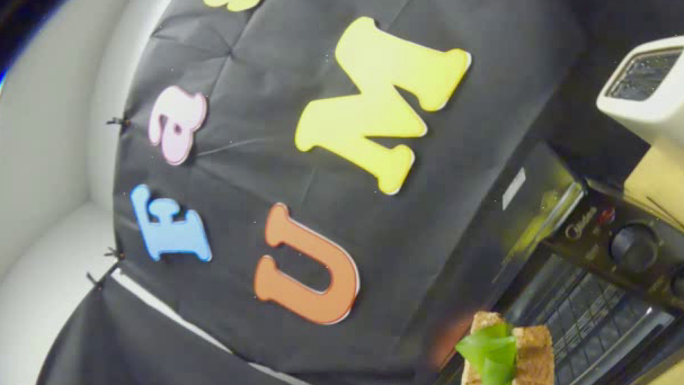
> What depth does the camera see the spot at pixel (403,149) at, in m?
0.723 meters.
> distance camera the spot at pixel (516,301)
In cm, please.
24.3 centimeters.
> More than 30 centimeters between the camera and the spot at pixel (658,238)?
No.
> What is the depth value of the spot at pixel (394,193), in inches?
29.8 inches.
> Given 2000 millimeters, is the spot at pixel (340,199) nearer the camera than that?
Yes.
